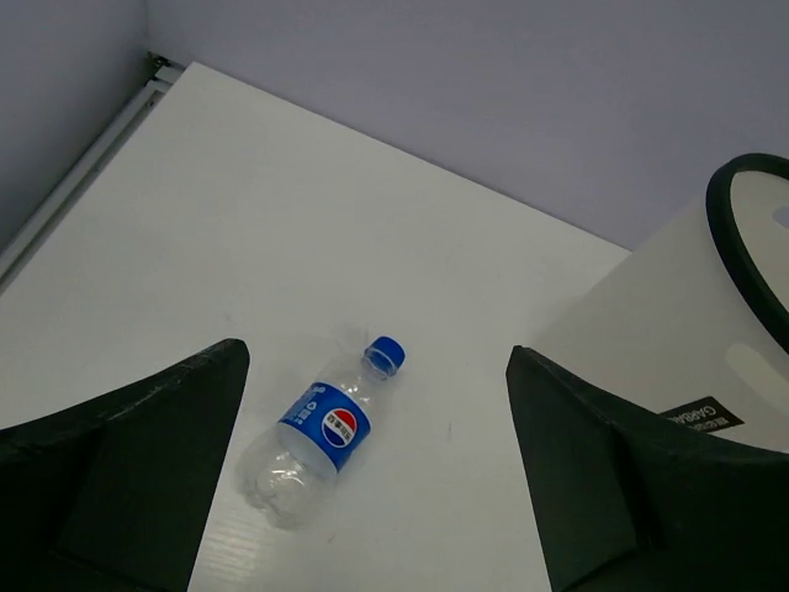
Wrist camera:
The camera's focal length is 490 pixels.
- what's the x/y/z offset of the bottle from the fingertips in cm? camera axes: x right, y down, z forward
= (-7.1, 10.7, 22.0)
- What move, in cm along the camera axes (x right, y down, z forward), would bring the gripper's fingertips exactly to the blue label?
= (-4.0, 6.3, 18.5)
